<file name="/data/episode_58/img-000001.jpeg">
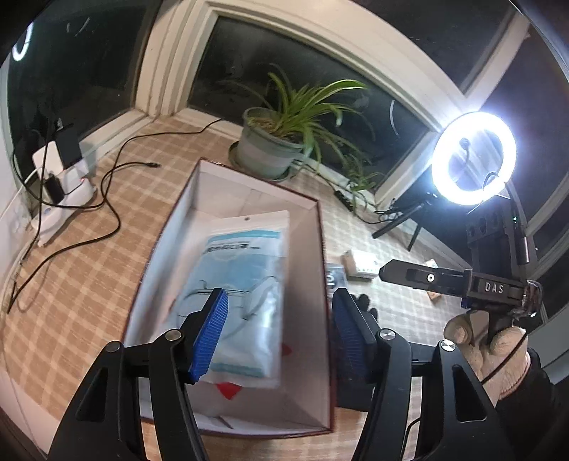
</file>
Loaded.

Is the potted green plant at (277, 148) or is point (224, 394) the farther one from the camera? the potted green plant at (277, 148)
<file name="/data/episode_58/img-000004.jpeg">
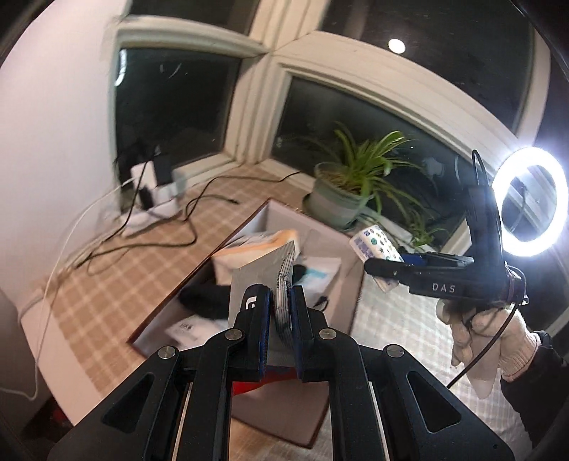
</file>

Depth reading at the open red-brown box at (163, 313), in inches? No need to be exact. 7 inches
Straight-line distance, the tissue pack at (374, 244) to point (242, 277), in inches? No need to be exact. 6 inches
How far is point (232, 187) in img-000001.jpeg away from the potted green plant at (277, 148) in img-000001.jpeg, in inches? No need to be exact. 6 inches
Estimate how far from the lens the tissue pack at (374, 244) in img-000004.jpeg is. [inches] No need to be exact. 9 inches
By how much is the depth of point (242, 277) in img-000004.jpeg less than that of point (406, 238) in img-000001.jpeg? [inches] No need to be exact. 19 inches
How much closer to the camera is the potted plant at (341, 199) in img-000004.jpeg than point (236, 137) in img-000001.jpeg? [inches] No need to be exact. 3 inches
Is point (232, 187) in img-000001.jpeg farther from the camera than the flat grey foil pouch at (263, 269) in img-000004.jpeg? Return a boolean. true
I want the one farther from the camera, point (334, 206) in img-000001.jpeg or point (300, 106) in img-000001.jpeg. point (334, 206) in img-000001.jpeg
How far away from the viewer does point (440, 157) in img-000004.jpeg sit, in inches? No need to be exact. 17 inches
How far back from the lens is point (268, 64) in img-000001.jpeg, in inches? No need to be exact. 16 inches
